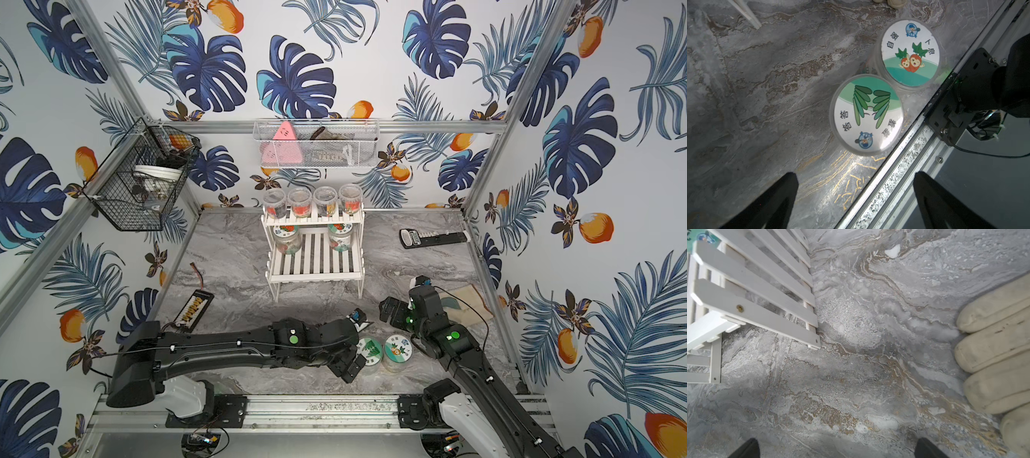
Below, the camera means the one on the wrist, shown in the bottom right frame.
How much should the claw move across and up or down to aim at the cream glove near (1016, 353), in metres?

right: 0.167 metres, up: 0.020 metres

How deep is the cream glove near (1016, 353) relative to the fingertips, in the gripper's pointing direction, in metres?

0.077 metres

